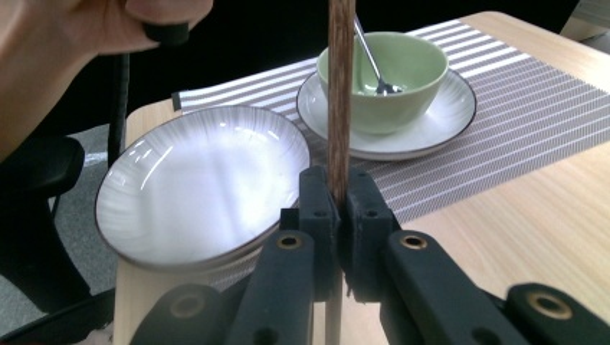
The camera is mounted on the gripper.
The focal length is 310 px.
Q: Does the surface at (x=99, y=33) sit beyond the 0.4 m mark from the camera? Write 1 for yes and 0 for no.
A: 0
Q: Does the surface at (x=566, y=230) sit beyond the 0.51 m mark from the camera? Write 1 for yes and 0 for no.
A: 0
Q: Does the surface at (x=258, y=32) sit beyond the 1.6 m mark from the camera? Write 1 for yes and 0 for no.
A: 0
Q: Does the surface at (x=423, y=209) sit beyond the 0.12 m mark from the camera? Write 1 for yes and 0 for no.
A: 1
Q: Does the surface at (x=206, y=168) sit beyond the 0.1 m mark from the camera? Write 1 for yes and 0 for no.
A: 1
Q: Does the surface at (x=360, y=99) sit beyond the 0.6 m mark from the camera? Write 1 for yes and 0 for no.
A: 0
